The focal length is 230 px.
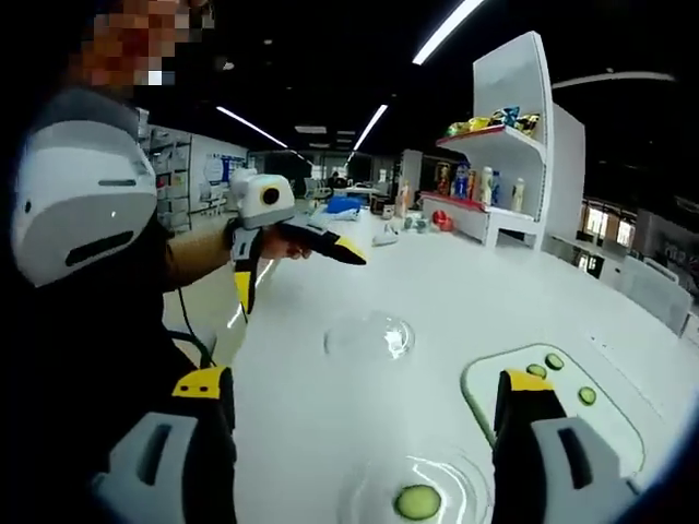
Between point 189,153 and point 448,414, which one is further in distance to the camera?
point 189,153

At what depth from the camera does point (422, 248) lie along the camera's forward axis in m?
0.742

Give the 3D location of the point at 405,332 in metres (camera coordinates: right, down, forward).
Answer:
(0.060, 0.097, 0.307)

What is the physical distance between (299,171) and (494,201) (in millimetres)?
6024

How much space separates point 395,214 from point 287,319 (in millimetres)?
1133

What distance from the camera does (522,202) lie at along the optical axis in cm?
95.1

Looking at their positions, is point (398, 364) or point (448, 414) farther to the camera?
point (398, 364)

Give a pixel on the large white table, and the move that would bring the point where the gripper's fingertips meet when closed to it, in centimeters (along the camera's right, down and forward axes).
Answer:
(459, 295), offset (18.1, 0.9, 30.0)

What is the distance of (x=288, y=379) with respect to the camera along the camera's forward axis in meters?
0.210

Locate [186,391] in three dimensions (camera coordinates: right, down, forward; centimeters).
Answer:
(-7.4, 5.4, 6.4)

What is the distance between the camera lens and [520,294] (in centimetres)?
44.5

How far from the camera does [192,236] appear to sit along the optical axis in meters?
0.332

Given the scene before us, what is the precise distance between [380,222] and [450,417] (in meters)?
1.046

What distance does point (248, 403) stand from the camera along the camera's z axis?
0.556ft

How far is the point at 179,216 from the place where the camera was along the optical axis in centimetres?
356.8

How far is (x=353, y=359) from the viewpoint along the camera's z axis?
0.251 m

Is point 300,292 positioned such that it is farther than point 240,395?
Yes

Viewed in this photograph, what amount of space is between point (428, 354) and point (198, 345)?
42.7cm

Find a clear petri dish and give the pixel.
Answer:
(414, 498)
